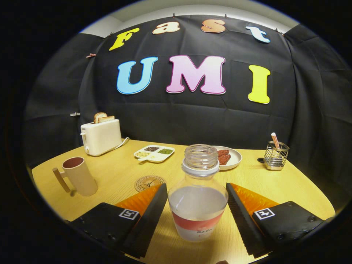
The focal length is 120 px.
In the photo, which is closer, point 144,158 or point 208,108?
point 144,158

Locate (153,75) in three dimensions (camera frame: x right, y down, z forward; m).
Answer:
(-0.155, -0.404, 0.670)

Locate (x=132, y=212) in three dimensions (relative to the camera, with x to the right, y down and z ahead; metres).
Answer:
(-0.039, 0.071, 0.069)

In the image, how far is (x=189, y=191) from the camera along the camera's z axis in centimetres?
10.0

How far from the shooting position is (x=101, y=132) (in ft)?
1.603

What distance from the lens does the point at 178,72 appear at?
0.629 meters

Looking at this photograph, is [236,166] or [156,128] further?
[156,128]

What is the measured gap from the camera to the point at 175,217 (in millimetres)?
102

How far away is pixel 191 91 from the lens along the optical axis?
24.90 inches

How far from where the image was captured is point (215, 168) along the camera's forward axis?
0.096 m

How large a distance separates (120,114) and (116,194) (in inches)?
26.74

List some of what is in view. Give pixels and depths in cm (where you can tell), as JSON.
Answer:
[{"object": "round printed coaster", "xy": [148, 182], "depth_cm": 28.6}, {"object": "cream toaster", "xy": [101, 136], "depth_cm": 49.0}, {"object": "beige cup", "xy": [79, 176]}, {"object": "wooden table", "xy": [119, 173], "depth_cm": 33.7}, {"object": "wire holder", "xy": [275, 155]}]

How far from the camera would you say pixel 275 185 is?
0.740ft

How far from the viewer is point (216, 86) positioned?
0.591m

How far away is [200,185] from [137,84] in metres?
0.784

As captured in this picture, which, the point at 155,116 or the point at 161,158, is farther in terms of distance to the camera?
the point at 155,116

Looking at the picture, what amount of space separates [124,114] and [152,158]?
19.45 inches

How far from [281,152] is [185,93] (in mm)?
570
